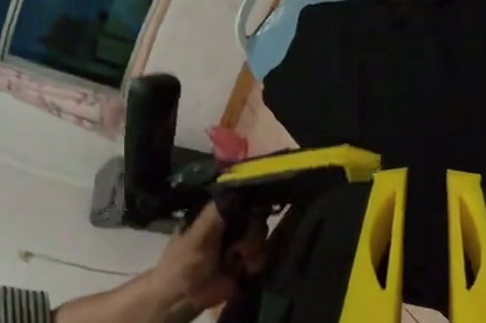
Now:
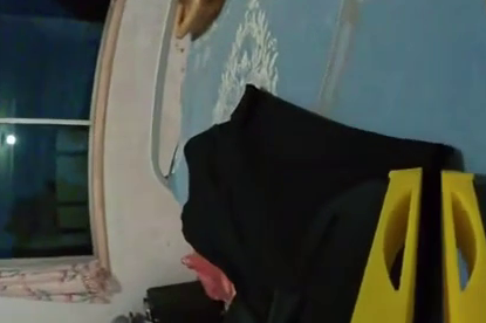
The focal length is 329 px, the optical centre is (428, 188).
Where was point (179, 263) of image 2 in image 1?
[202, 130]
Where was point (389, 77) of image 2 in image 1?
out of view
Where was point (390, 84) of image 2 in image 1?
out of view
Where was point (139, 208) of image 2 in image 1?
[184, 66]
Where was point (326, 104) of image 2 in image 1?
out of view
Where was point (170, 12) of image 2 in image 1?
out of view
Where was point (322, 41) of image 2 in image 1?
out of view
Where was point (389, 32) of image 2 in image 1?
out of view
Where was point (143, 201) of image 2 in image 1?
[191, 60]
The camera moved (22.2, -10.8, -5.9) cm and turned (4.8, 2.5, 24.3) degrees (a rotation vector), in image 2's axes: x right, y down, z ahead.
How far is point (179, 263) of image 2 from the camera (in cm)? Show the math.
In image 1: (202, 130)
Lens distortion: too large to triangulate
Depth ≈ 371.1 cm
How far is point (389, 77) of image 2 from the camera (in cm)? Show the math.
In image 1: out of view, so can't triangulate
Depth ≈ 34.2 cm
